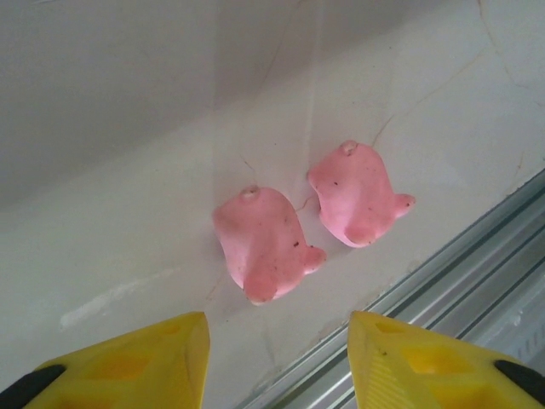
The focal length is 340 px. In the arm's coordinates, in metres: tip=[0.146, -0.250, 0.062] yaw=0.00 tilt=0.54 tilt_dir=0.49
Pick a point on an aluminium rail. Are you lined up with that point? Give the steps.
Aluminium rail: pixel (443, 281)
Going straight down, the gripper lands at: (245, 294)
Error right in the picture ≈ 0.139 m
Error up in the picture ≈ -0.036 m (as if seen from straight overhead; perspective puts the point's pixel above the landing spot)
Picture right, in the arm's axes = (cos(yaw), sin(yaw)) = (cos(0.00), sin(0.00)) = (1.000, 0.000)
Picture up, in the arm's axes = (-sin(yaw), cos(yaw)) = (0.000, 1.000)
Move = error right × picture right + error up × picture up = 0.139 × (1.000, 0.000) + (-0.036) × (0.000, 1.000) = (0.139, -0.036) m
New position = tip + move = (0.146, -0.250) + (0.139, -0.036) = (0.285, -0.286) m
Distance to move = √(0.139² + (-0.036)²) = 0.144 m
Lined up (within 0.02 m)? 0.144 ≥ 0.02, so no
